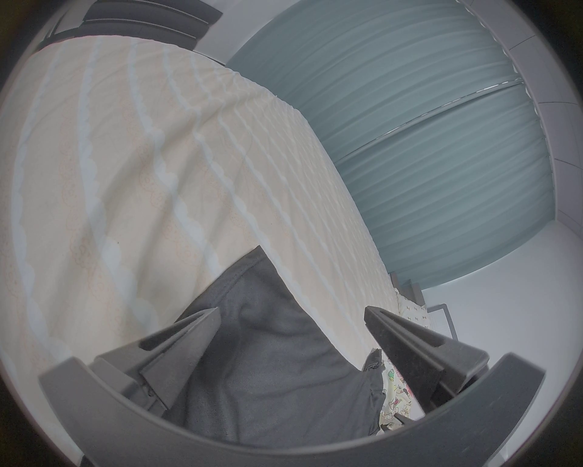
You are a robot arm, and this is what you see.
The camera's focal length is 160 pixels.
- Between point 242,101 and point 330,144, which is further from where the shot was taken?
= point 330,144
- Depth reading at point 366,229 in mm? Leave out the unit.
= 1001
- camera to point 323,271 distance pls
In mm, please. Leave out the unit.
= 307
- Under 3000 millimeters from the camera, point 346,166?
= yep
- distance from camera to point 345,98 in mm? Leave out the unit.
= 1018
- how far apart point 242,101 and point 366,229
In mm, please. Leave out the unit.
= 977
